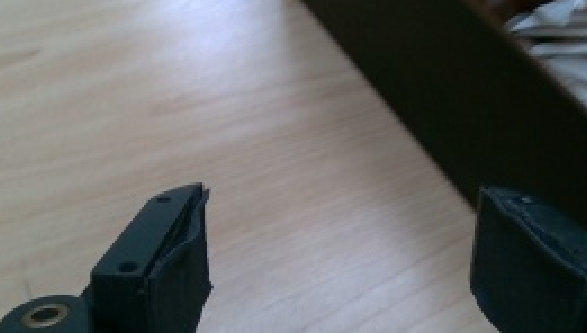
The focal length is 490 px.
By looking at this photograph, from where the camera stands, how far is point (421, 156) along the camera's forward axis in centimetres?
18.5

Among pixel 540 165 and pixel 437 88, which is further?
pixel 437 88

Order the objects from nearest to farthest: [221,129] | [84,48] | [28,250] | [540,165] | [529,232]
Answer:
[529,232]
[540,165]
[28,250]
[221,129]
[84,48]

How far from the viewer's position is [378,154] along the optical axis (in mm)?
186

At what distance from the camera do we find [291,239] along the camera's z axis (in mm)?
163

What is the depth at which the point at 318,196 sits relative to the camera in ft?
0.57

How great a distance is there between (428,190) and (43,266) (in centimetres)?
13.3

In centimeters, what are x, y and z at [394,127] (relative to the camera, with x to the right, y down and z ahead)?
(4.0, -1.5, 19.4)

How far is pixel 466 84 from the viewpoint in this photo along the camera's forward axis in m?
0.15

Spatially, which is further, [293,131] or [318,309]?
[293,131]

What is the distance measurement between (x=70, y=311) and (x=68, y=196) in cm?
11.5

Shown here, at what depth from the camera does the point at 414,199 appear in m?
0.17

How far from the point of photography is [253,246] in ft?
0.53

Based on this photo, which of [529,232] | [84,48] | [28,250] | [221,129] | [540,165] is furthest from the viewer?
[84,48]

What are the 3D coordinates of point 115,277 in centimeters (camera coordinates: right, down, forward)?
(-2.5, 1.6, 6.8)

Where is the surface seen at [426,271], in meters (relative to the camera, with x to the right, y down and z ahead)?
(0.043, 0.034, 0.157)

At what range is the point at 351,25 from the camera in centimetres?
20.3

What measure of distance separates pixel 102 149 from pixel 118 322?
12.7 centimetres

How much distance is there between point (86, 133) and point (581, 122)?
0.17m

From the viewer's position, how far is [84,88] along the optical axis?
0.662 feet

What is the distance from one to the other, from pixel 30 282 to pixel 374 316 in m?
0.11

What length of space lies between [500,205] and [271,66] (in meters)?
0.14

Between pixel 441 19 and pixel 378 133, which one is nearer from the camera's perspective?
pixel 441 19
